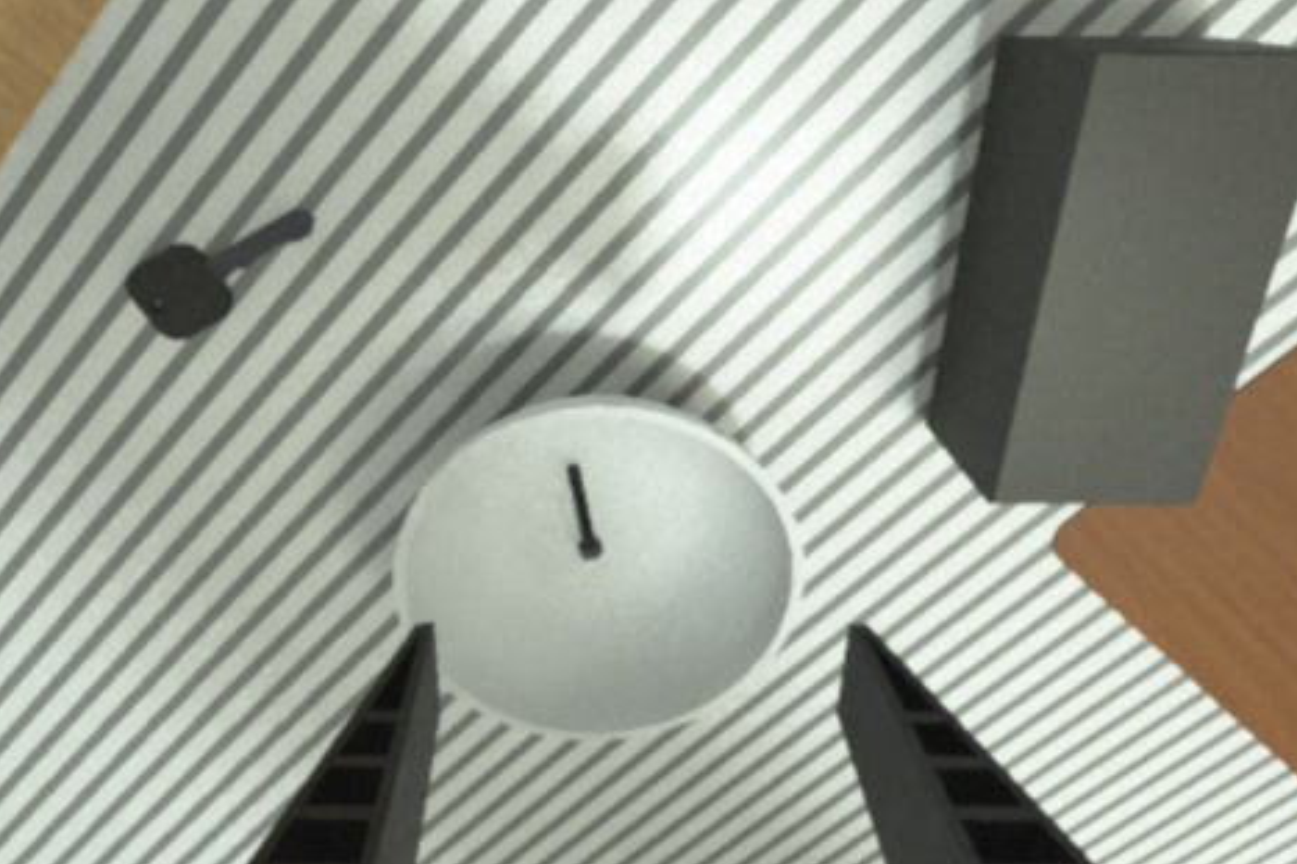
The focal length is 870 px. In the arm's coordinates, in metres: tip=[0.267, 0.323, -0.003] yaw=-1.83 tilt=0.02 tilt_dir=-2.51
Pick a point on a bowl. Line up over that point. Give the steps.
Bowl: pixel (612, 615)
Going straight down, the gripper lands at: (609, 407)
Offset right in the picture ~ 0.003 m
Offset up in the picture ~ -0.086 m
Picture right, in the arm's axes = (cos(yaw), sin(yaw)) = (cos(-1.83), sin(-1.83)) = (-0.256, -0.967)
Picture up, in the arm's axes = (-sin(yaw), cos(yaw)) = (0.967, -0.256)
Move = offset right * picture right + offset up * picture up = 0.003 * (-0.256, -0.967) + (-0.086) * (0.967, -0.256) = (-0.084, 0.019) m
Target = tip + move = (0.267, 0.323) + (-0.084, 0.019) = (0.183, 0.342) m
Distance to move = sqrt((-0.084)**2 + 0.019**2) = 0.086 m
Lined up to begin with (within 0.02 m)? 0.086 >= 0.02, so no
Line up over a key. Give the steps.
Key: pixel (204, 279)
Going straight down, the gripper lands at: (609, 407)
Offset right in the picture ~ -0.104 m
Offset up in the picture ~ 0.023 m
Picture right, in the arm's axes = (cos(yaw), sin(yaw)) = (cos(-1.83), sin(-1.83)) = (-0.256, -0.967)
Picture up, in the arm's axes = (-sin(yaw), cos(yaw)) = (0.967, -0.256)
Move = offset right * picture right + offset up * picture up = -0.104 * (-0.256, -0.967) + 0.023 * (0.967, -0.256) = (0.049, 0.095) m
Target = tip + move = (0.267, 0.323) + (0.049, 0.095) = (0.316, 0.418) m
Distance to move = sqrt(0.049**2 + 0.095**2) = 0.107 m
Lined up to begin with (within 0.02 m)? 0.107 >= 0.02, so no
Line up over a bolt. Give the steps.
Bolt: pixel (587, 534)
Going straight down, the gripper lands at: (609, 407)
Offset right in the picture ~ -0.004 m
Offset up in the picture ~ -0.054 m
Picture right, in the arm's axes = (cos(yaw), sin(yaw)) = (cos(-1.83), sin(-1.83)) = (-0.256, -0.967)
Picture up, in the arm's axes = (-sin(yaw), cos(yaw)) = (0.967, -0.256)
Move = offset right * picture right + offset up * picture up = -0.004 * (-0.256, -0.967) + (-0.054) * (0.967, -0.256) = (-0.051, 0.018) m
Target = tip + move = (0.267, 0.323) + (-0.051, 0.018) = (0.216, 0.341) m
Distance to move = sqrt((-0.051)**2 + 0.018**2) = 0.054 m
Lined up to begin with (within 0.02 m)? 0.054 >= 0.02, so no
